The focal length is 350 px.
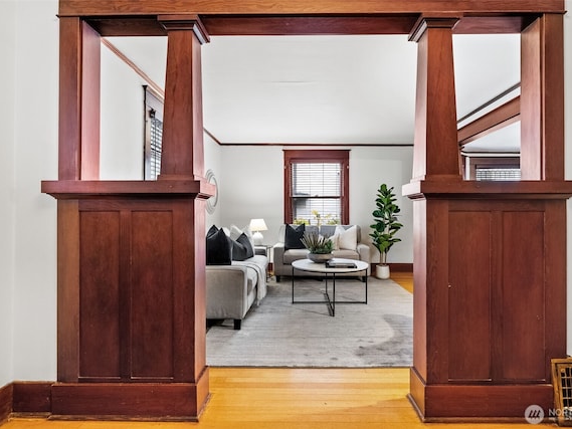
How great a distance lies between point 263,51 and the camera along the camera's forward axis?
120 inches

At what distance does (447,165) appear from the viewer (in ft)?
6.12

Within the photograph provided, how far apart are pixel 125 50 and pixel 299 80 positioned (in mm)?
1657

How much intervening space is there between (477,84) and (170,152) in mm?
3420

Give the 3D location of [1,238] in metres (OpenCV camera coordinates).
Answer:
(-1.52, 0.13, 1.93)

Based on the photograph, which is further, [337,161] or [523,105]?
[337,161]

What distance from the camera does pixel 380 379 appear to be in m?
2.33

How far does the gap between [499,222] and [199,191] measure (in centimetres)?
160

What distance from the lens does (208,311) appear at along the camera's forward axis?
3393 mm

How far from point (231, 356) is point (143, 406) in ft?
3.07

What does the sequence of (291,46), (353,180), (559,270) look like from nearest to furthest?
(559,270)
(291,46)
(353,180)

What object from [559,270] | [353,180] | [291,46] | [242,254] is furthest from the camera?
[353,180]

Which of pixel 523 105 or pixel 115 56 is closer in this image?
pixel 523 105

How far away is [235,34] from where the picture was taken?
7.01 ft

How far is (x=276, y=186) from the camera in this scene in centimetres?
718

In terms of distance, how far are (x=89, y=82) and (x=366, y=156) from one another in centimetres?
577

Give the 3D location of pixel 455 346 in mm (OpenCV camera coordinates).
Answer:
(910, 705, 1856)

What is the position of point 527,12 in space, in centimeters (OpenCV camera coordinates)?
(130, -109, 185)

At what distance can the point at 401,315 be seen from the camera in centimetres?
382

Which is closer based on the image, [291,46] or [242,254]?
[291,46]

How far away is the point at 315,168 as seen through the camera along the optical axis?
7205 millimetres

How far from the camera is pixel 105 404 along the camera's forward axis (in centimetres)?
191

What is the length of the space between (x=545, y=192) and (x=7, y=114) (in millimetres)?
2891
